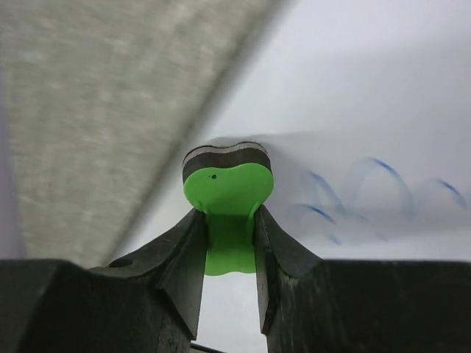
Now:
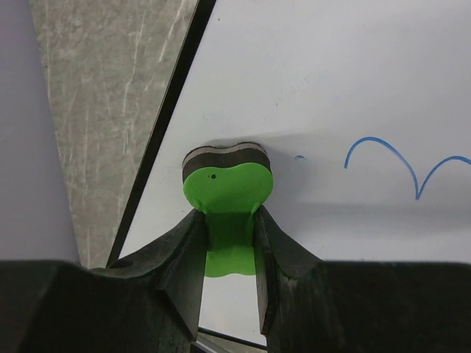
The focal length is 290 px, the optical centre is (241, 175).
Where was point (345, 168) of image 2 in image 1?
moved
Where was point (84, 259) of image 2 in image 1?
hidden
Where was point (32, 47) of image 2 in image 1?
out of view
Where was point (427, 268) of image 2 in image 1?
on the gripper
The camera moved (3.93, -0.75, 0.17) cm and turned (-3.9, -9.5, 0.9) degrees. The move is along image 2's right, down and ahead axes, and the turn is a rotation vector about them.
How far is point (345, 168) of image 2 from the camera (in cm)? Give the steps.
Same point in image 1: it moved, so can't triangulate
Depth by eye ~ 14.1 cm
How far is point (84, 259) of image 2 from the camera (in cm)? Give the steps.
Same point in image 1: hidden, so can't triangulate
Depth by eye ~ 58.3 cm
